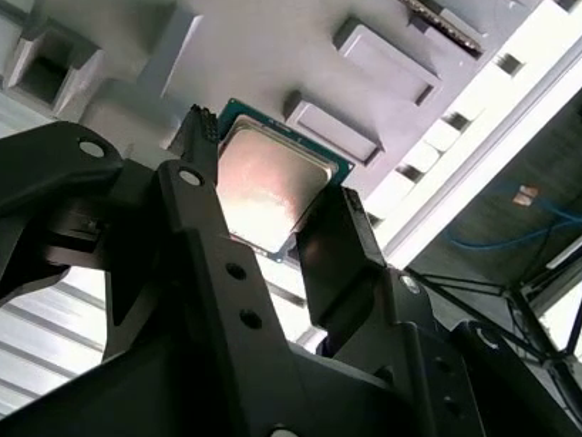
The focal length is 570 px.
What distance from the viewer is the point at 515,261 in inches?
59.66

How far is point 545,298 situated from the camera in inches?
55.10

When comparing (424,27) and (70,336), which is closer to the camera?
(424,27)

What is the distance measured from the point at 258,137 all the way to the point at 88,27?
192 mm

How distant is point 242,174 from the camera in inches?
5.77

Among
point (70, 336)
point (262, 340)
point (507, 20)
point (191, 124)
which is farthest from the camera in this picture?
point (70, 336)

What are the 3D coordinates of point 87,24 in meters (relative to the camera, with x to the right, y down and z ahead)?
(-0.107, -0.102, 0.285)

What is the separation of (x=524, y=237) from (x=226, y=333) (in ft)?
4.978

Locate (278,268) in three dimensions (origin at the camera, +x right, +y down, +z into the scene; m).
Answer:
(-0.009, 0.034, 0.388)

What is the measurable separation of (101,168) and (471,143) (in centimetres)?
28.5

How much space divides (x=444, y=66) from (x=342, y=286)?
21.6cm

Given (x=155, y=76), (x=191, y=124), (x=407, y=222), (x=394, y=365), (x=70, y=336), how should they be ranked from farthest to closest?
(x=70, y=336), (x=407, y=222), (x=155, y=76), (x=191, y=124), (x=394, y=365)

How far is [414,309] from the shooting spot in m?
0.114

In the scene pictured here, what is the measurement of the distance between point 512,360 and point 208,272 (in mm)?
67

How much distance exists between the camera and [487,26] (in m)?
0.302

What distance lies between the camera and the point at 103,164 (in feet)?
0.332

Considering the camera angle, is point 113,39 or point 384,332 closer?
point 384,332

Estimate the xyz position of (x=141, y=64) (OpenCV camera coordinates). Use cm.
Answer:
(-8.1, -8.3, 29.8)

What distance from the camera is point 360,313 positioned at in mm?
125

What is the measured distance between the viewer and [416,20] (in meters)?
0.291

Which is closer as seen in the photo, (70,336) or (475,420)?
(475,420)

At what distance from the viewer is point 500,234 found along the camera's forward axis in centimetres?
146.6

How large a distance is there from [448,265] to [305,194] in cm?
142.5
